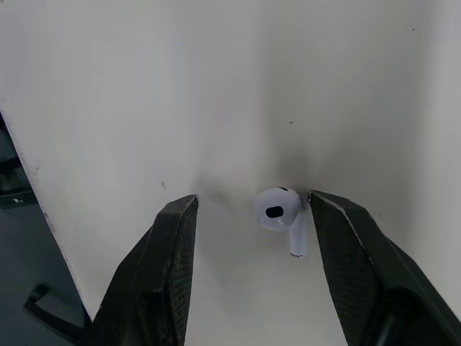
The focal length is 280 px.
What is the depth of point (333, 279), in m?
0.082
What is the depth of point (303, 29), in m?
0.083
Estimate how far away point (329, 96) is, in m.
0.089
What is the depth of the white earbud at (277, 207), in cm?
10.3
